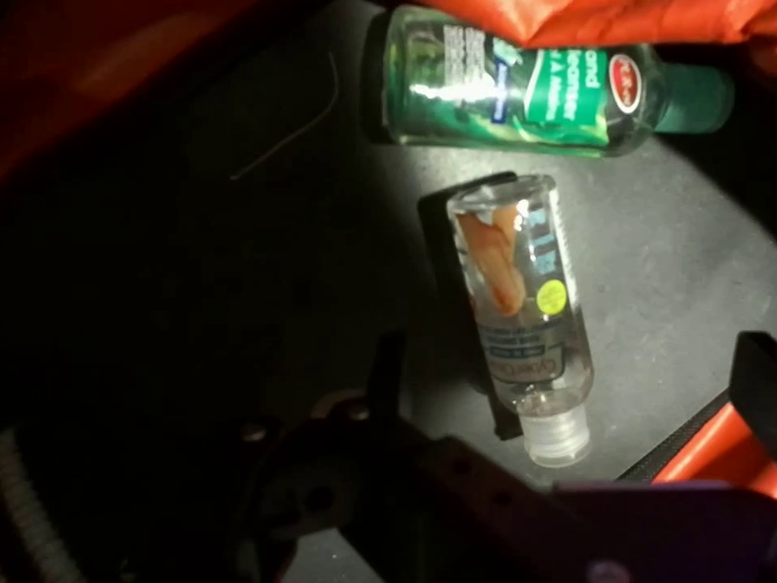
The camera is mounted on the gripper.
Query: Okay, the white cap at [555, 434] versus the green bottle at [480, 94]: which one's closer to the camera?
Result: the green bottle
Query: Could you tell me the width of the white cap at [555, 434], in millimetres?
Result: about 22 millimetres
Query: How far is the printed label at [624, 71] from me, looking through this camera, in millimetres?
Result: about 182 millimetres
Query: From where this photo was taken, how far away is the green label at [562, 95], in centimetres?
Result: about 17.6 centimetres
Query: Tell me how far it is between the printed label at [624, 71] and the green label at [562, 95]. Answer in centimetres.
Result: about 2.3 centimetres
